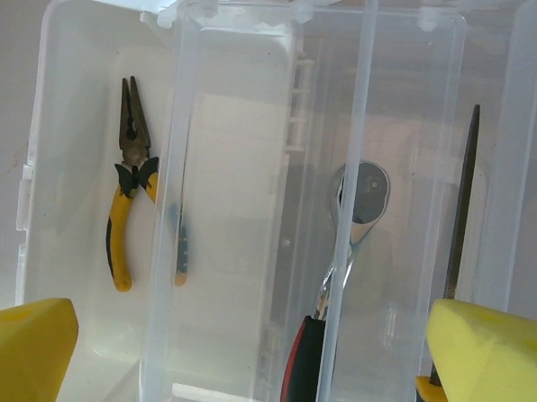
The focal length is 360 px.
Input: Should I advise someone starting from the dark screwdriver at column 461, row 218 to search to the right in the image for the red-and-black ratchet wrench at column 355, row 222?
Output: no
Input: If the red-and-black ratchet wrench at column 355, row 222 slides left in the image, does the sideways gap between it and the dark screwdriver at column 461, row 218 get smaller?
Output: no
